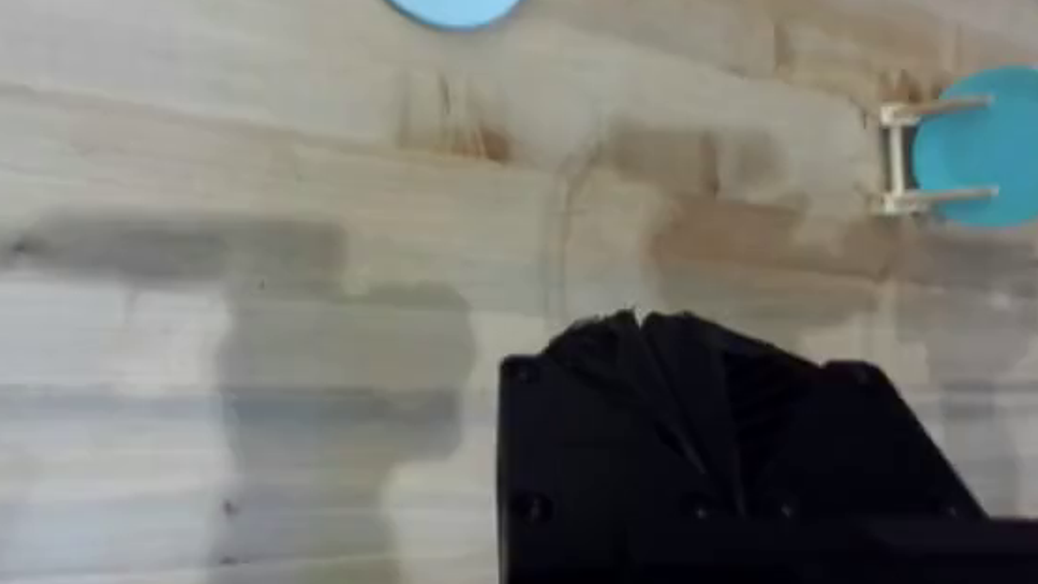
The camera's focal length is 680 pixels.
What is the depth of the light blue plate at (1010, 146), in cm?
49.4
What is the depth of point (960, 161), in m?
0.523
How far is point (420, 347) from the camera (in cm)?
39.9
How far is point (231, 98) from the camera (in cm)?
35.7
